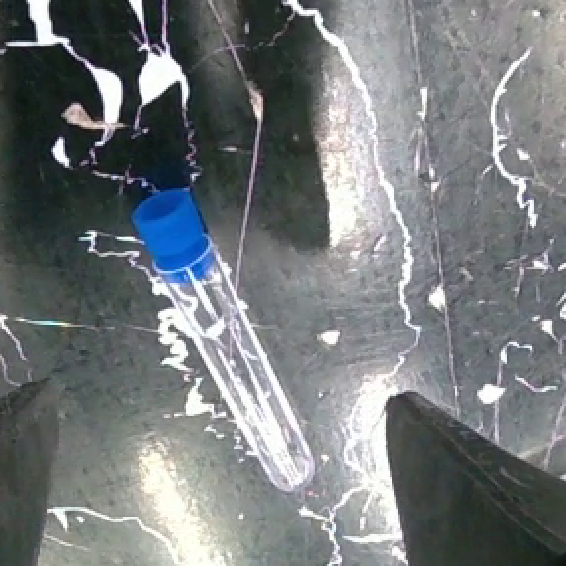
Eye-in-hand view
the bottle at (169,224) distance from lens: 5.9 in
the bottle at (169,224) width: 0.5 in
